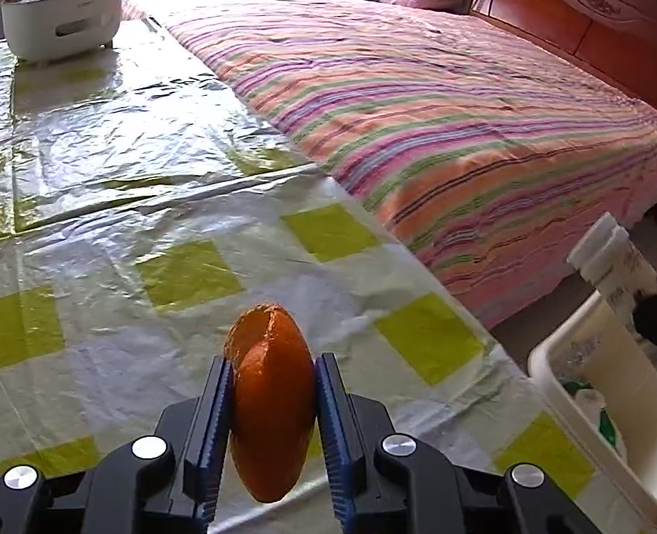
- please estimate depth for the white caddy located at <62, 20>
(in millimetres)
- 473 mm
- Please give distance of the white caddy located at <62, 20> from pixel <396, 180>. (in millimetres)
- 549 mm
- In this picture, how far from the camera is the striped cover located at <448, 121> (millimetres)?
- 529 mm
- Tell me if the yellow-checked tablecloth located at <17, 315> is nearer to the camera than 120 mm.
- nope
